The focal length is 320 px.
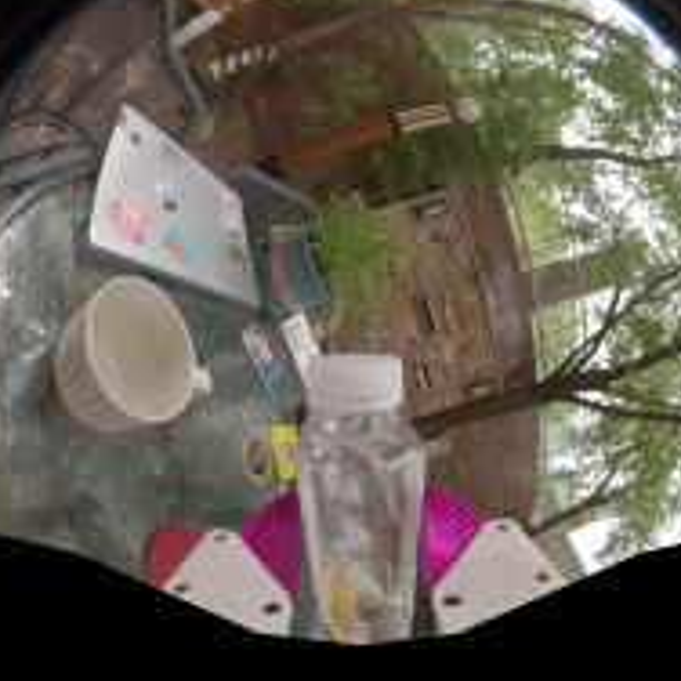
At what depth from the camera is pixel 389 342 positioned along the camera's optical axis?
3483 millimetres

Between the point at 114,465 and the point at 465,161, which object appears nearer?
the point at 114,465

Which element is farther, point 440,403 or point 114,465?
point 440,403

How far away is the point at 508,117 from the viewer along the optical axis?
2055 mm

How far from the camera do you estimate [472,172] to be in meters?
2.318

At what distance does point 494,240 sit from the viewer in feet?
10.123

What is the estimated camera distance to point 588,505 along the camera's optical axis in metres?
3.657

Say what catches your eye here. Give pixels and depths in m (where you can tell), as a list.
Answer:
- white ribbed cup (124, 349): 0.198 m
- clear plastic water bottle (356, 498)
- stickered laptop (164, 201): 0.308 m
- glass table (45, 461)

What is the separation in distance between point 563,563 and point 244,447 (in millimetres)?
6574

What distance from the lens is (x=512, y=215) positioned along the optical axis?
9.716 ft

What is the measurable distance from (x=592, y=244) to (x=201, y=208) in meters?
4.294

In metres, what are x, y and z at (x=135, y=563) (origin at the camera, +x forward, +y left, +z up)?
(0.149, 0.159, -0.162)

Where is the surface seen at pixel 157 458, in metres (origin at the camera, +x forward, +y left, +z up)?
(0.228, 0.162, -0.099)

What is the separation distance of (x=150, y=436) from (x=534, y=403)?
4119 millimetres

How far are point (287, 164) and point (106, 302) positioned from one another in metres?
2.345

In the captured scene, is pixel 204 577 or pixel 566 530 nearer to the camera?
pixel 204 577

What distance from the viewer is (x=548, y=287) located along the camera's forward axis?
10.590 ft

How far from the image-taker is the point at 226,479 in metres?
0.306
